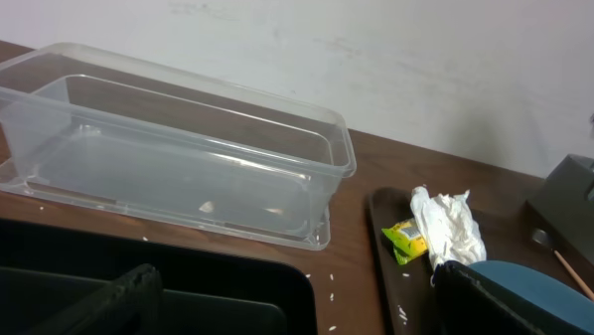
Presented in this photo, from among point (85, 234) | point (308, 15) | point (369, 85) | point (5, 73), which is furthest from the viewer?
point (369, 85)

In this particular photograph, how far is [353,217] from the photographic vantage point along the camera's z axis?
1.310ft

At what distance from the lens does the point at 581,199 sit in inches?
19.24

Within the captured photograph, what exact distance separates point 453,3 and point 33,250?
2.039 feet

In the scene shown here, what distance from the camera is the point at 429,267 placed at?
1.158 ft

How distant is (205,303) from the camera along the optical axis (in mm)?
251

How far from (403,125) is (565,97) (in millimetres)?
303

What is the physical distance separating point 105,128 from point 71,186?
87 millimetres

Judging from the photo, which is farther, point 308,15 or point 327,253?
point 308,15

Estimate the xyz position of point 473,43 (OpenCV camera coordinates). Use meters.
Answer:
(0.303, -0.214, 0.550)

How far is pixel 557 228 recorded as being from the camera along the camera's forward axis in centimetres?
51.5

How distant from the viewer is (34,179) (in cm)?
29.8

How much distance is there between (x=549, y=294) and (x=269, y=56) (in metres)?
0.498

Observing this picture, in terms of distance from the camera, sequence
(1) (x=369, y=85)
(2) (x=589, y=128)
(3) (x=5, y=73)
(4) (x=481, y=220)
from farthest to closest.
(2) (x=589, y=128), (1) (x=369, y=85), (4) (x=481, y=220), (3) (x=5, y=73)

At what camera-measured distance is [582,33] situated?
54.3cm

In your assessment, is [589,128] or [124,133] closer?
[124,133]

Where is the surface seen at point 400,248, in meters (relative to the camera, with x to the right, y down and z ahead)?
(0.109, 0.084, 0.337)

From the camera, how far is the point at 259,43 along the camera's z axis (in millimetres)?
549

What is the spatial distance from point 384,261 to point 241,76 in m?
0.405

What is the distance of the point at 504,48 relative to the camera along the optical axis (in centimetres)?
55.4

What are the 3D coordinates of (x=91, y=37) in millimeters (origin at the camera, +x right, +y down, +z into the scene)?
(-349, -222, 542)

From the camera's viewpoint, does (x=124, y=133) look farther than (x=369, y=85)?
No

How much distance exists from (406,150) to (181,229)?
45.7 centimetres
